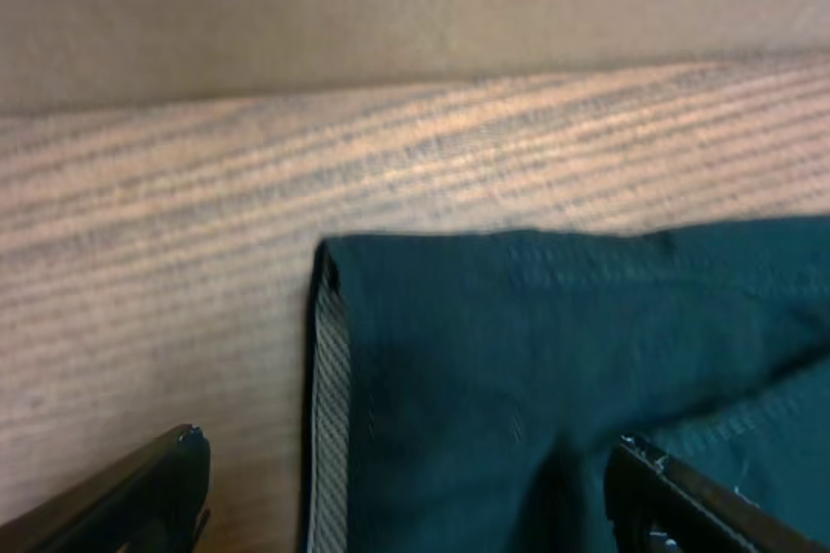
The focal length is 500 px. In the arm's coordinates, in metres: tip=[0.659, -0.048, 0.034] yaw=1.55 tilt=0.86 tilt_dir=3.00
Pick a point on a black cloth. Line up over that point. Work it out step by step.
Black cloth: pixel (703, 337)
Where the gripper would land: (391, 461)
Gap right in the image ≈ 0.091 m
Gap up in the image ≈ 0.035 m
Image right, in the arm's axes = (cos(yaw), sin(yaw)) = (cos(1.55), sin(1.55)) = (0.021, 1.000)
Image up, in the arm's axes = (-sin(yaw), cos(yaw)) = (-1.000, 0.021)
Move = gap right × image right + gap up × image up = 0.091 × (0.021, 1.000) + 0.035 × (-1.000, 0.021) = (-0.033, 0.092) m
New position = tip + move = (0.659, -0.048) + (-0.033, 0.092) = (0.626, 0.044) m
Distance to move = √((-0.033)² + 0.092²) = 0.098 m
Lined up already (within 0.02 m)? 0.098 ≥ 0.02, so no
